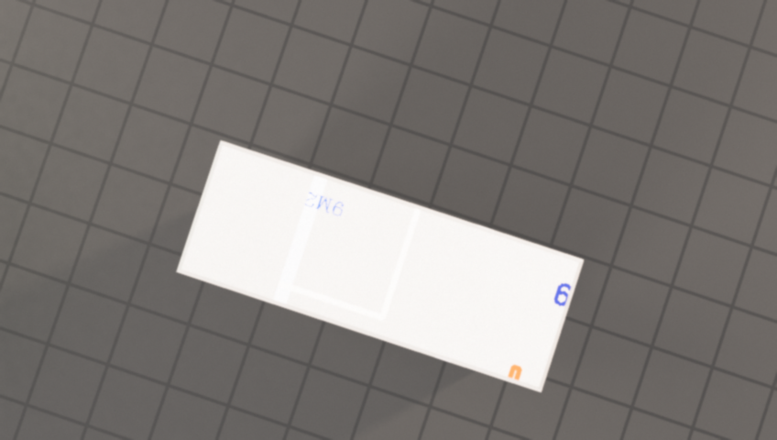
[request] What depth does the camera see the box at [380, 266] at?
[reply] 23.1 centimetres
[request] camera to the surface at [67, 174] distance pls
[reply] 32.4 centimetres
[request] Is it the surface at [538, 286] or the surface at [631, 344] that's closer to the camera?
[reply] the surface at [538, 286]
[request] Could you estimate how far the surface at [332, 430] is from the camera?
[reply] 32.1 centimetres
[request] From the camera, how far is the surface at [453, 278]?
[reply] 23.1 centimetres
[request] What's the camera depth reading for the surface at [118, 372]?
[reply] 32.1 centimetres
